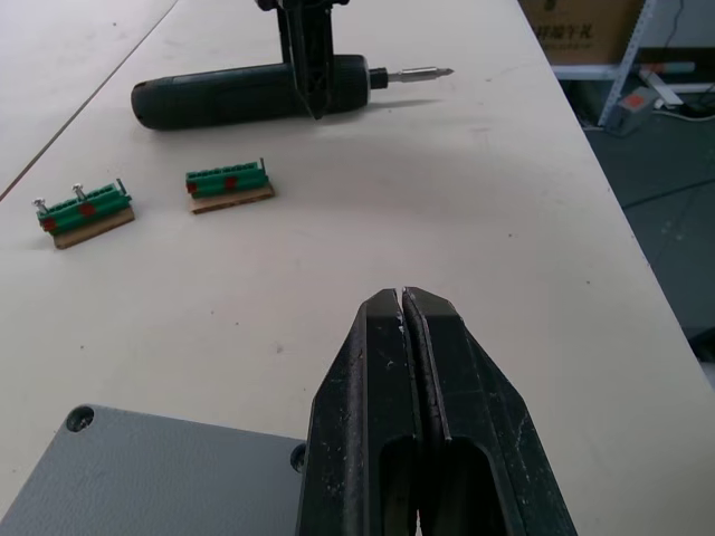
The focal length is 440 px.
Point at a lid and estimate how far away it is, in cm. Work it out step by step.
Position in the image: (158, 470)
Opposite edges: (34, 470), (291, 470)
Apparent size = 291 − 34 = 257 px
Physical size ≈ 6.9 cm
Depth = focal length × physical size / apparent size = 440 × 6.9 / 257 = 11.8 cm
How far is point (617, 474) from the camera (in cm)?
16.2
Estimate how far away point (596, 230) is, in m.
0.249
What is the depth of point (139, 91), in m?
0.311
